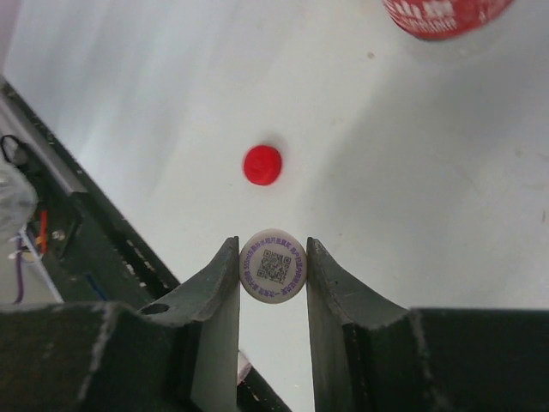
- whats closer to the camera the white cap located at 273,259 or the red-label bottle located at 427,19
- The white cap, by the look of it.
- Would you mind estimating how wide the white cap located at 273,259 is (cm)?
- Probably around 2.4 centimetres.
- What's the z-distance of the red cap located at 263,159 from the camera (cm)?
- Close to 26.0 centimetres.
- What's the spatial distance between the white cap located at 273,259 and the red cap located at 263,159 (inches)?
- About 5.9 inches apart.
